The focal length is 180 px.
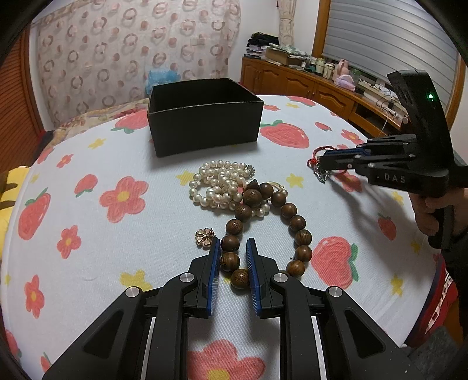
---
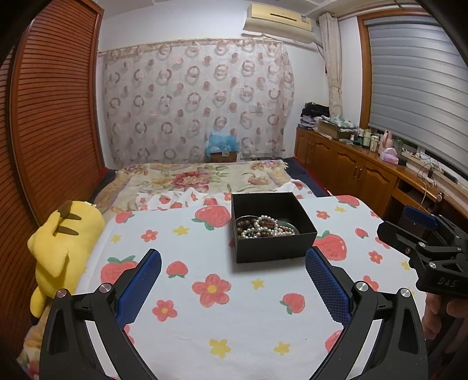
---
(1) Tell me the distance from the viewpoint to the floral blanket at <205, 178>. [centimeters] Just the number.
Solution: 122.3
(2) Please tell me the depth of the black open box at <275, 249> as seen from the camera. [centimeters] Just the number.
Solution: 26.5
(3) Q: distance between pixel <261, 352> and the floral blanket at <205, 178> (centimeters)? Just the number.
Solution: 114.1
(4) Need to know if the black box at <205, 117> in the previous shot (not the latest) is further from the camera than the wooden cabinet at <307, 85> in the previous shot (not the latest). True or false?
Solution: False.
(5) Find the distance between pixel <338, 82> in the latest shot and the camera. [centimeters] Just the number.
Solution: 153.6
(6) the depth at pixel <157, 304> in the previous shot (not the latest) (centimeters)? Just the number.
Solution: 6.4
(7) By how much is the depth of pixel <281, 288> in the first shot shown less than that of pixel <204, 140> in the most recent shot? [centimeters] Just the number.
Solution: 197.8
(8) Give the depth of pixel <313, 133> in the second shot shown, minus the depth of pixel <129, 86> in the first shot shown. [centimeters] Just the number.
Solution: 42.7
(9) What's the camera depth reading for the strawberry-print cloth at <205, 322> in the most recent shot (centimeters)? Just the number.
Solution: 19.0
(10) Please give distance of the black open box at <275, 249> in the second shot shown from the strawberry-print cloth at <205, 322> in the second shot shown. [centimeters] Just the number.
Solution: 15.0
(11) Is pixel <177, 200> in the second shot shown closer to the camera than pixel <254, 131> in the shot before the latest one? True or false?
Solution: False.
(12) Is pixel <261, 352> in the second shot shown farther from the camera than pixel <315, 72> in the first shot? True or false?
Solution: False.
